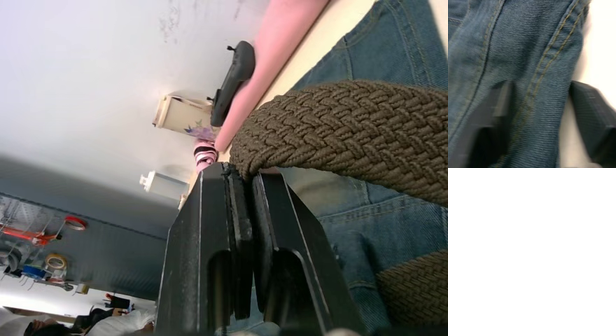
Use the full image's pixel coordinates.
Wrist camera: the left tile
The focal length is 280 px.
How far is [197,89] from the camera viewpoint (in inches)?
29.67

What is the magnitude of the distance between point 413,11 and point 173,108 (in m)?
0.603

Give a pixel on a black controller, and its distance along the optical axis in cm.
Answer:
(235, 76), 56.3 cm

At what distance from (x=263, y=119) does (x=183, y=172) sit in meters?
0.965

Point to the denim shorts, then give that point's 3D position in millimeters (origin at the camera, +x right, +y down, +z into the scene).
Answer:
(399, 41), at (155, -107, 235)

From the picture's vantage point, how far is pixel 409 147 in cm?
6.7

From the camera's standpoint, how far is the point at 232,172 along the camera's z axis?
0.079 metres

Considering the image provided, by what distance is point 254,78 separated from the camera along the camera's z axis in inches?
21.58

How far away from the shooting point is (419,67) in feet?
0.672

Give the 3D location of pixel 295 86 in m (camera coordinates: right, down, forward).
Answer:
(0.111, -0.117, 0.410)

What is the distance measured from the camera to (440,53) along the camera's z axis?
0.627 feet

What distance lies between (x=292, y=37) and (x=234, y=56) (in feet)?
0.511

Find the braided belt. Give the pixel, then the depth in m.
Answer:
(349,133), 0.068 m

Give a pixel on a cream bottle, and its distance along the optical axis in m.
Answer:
(178, 112), 0.758 m

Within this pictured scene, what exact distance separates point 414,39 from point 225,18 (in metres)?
0.459

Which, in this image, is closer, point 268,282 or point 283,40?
point 268,282

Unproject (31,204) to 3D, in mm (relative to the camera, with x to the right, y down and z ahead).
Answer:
(-625, 132, 890)

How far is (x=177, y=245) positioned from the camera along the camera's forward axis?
0.061 metres

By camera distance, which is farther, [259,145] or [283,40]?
[283,40]

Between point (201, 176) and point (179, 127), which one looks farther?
point (179, 127)

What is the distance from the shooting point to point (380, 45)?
10.17 inches
